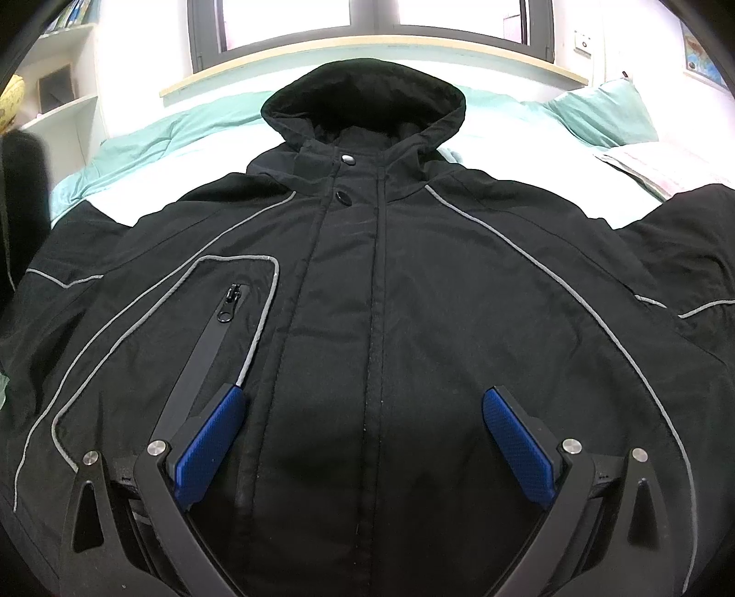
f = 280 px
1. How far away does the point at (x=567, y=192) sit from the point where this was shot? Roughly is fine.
about 27 cm
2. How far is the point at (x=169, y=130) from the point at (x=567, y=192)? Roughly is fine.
about 99 cm
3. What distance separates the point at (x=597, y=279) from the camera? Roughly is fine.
about 14 cm
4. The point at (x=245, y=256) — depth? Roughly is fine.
about 18 cm
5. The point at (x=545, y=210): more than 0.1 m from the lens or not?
yes
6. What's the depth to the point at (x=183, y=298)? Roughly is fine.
about 16 cm
